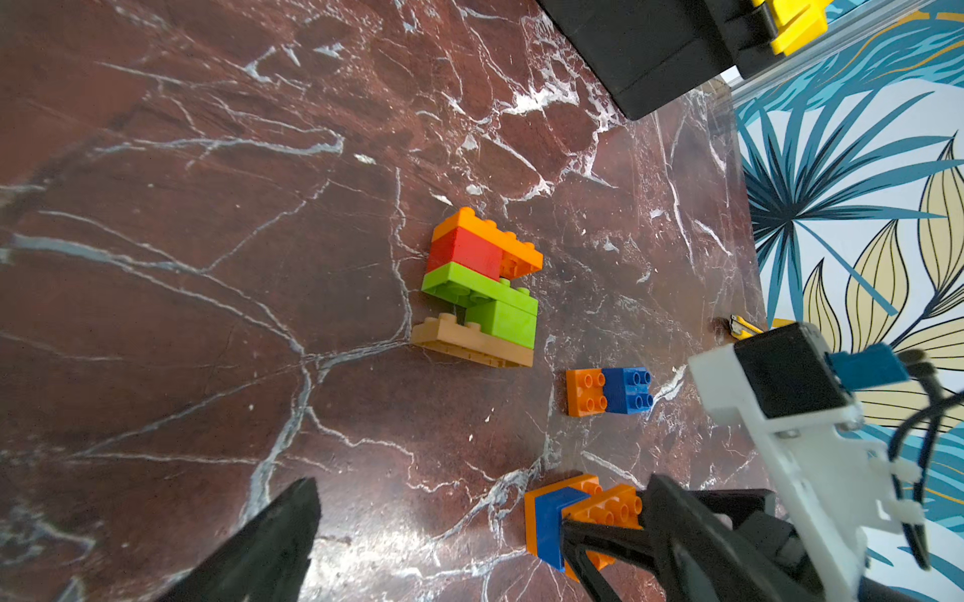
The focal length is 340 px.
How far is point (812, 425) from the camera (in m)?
0.133
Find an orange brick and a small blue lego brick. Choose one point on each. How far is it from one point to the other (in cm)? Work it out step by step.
Orange brick: at (584, 381), depth: about 24.7 cm
Small blue lego brick: at (627, 381), depth: about 25.4 cm
Offset across the image: about 3.5 cm
Depth offset = 25.4 - 24.7 = 0.7 cm
Distance = sqrt(offset across the image^2 + depth offset^2) = sqrt(3.5^2 + 0.7^2) = 3.6 cm
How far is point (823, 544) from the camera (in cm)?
11.7
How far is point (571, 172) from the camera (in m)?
0.300
